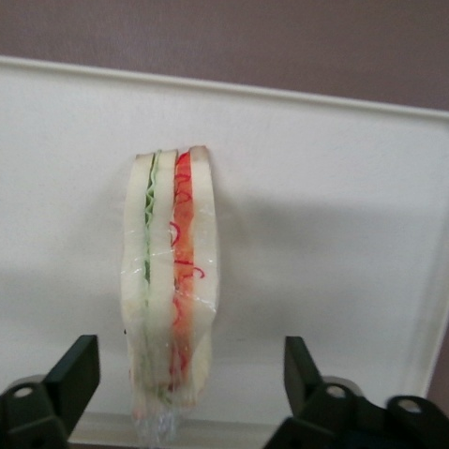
Before approaching the tray at (351, 200), the arm must first move ten centimetres right and six centimetres up.
For the fingertips to be even with the tray at (351, 200), the arm must advance nine centimetres.
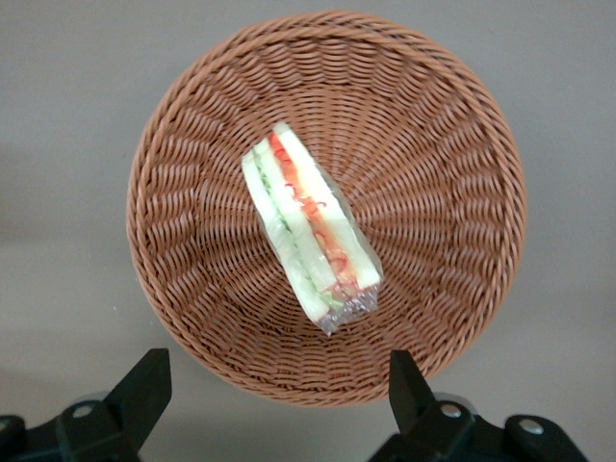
Before approaching the basket at (402, 125), the arm must first move nine centimetres right and twelve centimetres up.
For the fingertips to be even with the basket at (402, 125), the arm must advance sixteen centimetres.
